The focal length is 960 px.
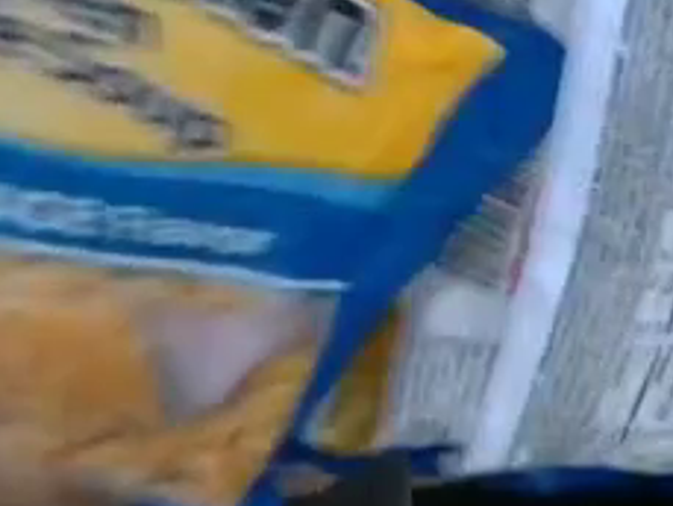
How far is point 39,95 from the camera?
16.4 centimetres

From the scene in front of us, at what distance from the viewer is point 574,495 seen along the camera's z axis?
0.22 metres

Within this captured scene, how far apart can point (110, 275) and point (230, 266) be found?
2.0cm

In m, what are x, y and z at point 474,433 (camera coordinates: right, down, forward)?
(0.029, 0.037, 0.195)

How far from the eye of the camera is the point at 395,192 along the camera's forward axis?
0.17m

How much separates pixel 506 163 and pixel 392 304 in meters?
0.04

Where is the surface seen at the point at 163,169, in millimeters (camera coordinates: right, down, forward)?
(-27, -13, 166)

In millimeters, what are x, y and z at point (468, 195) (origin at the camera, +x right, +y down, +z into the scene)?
(24, -10, 172)

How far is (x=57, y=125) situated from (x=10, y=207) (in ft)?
0.05

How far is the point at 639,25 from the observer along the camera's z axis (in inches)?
6.35

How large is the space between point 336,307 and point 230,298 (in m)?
0.02

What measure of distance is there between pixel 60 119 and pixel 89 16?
0.02 metres

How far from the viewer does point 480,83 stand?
0.16 metres

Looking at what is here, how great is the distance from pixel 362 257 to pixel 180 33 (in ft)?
0.15

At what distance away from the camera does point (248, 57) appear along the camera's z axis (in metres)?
0.16

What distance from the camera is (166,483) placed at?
194mm

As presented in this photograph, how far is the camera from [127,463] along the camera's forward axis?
19.2 cm

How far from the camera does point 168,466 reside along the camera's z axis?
192 millimetres
